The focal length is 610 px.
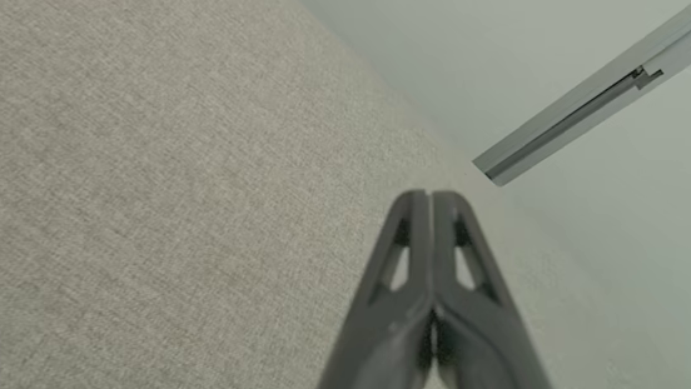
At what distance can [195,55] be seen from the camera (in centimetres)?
30.1

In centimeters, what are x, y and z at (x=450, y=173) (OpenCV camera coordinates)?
(7.5, -1.5, 43.5)

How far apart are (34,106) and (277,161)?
0.342 feet

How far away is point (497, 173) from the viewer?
0.83 metres

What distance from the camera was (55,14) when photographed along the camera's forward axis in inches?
10.04

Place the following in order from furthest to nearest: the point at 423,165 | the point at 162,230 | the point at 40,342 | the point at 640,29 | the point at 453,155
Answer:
1. the point at 640,29
2. the point at 453,155
3. the point at 423,165
4. the point at 162,230
5. the point at 40,342

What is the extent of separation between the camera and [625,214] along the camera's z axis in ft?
2.72

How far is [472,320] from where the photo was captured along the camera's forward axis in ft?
0.26

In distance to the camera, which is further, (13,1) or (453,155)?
(453,155)

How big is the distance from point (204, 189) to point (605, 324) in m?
0.36

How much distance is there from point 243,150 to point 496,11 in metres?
0.50

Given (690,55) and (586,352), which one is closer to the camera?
(586,352)

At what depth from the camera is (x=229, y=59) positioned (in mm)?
318

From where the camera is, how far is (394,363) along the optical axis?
2.91 inches

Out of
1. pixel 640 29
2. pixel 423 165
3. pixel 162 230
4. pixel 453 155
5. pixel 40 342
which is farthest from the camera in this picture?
pixel 640 29

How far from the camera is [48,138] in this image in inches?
8.68

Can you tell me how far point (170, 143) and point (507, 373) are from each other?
21.1 cm

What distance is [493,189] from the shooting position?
1.568 ft

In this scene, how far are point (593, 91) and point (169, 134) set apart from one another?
615mm

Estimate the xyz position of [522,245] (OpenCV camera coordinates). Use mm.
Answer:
(132, 39, 447)

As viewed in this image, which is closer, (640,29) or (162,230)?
(162,230)

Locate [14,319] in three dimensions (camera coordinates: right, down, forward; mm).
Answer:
(-89, 34, 183)

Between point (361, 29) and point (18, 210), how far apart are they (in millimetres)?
572
